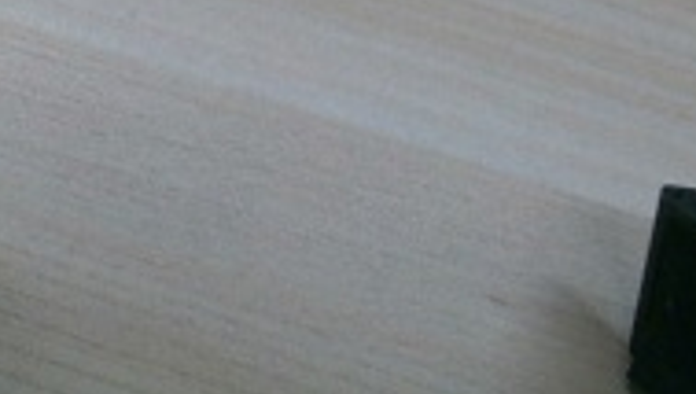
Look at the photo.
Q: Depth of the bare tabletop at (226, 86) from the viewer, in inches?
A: 4.6
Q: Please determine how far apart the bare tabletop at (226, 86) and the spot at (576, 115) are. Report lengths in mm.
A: 51
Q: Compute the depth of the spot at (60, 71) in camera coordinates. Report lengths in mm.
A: 112
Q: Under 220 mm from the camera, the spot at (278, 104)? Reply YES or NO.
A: YES
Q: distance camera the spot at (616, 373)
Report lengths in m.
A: 0.111
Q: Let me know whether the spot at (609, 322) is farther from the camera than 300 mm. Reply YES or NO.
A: NO
